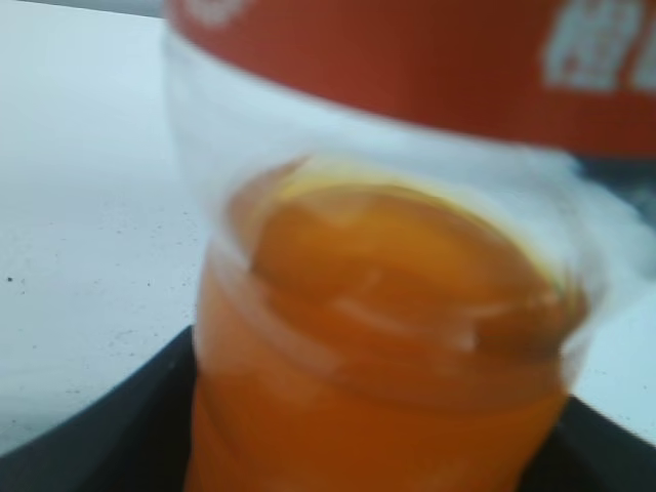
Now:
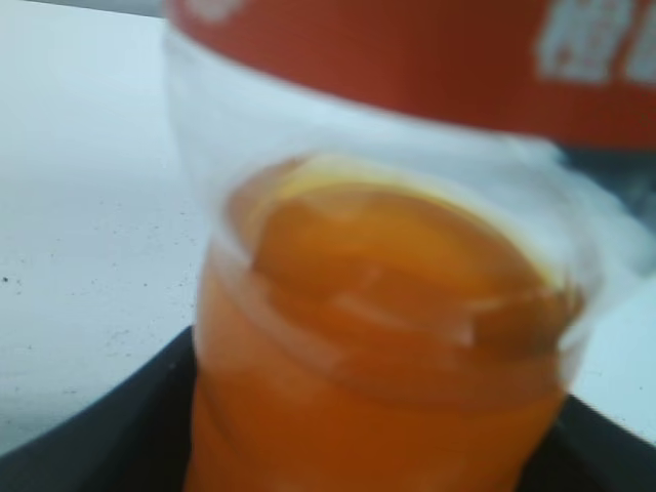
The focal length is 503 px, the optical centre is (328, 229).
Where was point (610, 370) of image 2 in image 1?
[613, 370]
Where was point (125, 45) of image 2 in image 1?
[127, 46]
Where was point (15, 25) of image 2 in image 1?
[17, 25]
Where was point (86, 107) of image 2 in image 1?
[88, 107]
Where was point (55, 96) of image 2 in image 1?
[57, 97]
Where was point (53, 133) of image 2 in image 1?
[56, 134]
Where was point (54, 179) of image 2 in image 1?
[57, 180]
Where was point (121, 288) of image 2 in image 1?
[124, 288]
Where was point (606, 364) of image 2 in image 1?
[609, 364]
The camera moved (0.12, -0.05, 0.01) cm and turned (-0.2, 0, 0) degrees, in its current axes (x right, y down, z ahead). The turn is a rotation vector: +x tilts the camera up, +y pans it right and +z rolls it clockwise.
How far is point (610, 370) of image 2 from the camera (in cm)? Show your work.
In image 1: (613, 370)
Lens distortion: small
Without the rotation = (613, 370) rotated by (0.2, 0, 0) degrees = (613, 368)
Parallax in x = 613 - 610 = 3 px, too small to triangulate
Depth: about 18.4 cm
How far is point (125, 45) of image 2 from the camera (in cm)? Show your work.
In image 1: (127, 46)
Lens distortion: small
Without the rotation = (127, 46) rotated by (0.2, 0, 0) degrees = (127, 44)
Parallax in x = 127 - 125 = 2 px, too small to triangulate
Depth: about 37.0 cm
